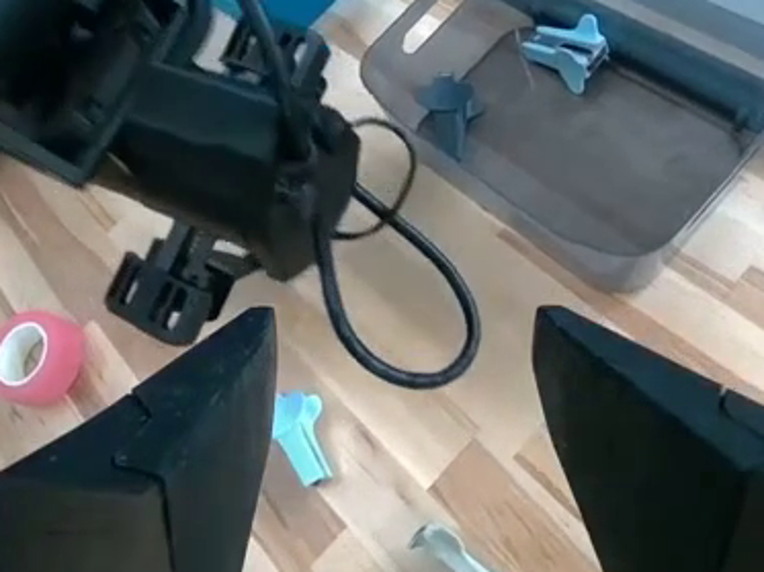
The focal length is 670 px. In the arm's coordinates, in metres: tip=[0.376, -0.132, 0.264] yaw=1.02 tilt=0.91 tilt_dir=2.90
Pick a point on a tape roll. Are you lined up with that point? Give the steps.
Tape roll: pixel (37, 349)
Going straight down, the gripper lands at: (573, 501)
Offset right in the picture ≈ -0.344 m
Offset up in the picture ≈ 0.108 m
Picture right, in the arm's axes = (cos(yaw), sin(yaw)) = (cos(1.02), sin(1.02)) = (0.523, 0.852)
Picture up, in the arm's axes = (-sin(yaw), cos(yaw)) = (-0.852, 0.523)
Move = offset right · picture right + offset up · picture up = -0.344 · (0.523, 0.852) + 0.108 · (-0.852, 0.523) = (-0.272, -0.237) m
Goal = tip + move = (0.376, -0.132) + (-0.272, -0.237) = (0.104, -0.369) m
Length of the move = √((-0.272)² + (-0.237)²) = 0.361 m
Lined up (within 0.02 m)? 0.361 ≥ 0.02, so no
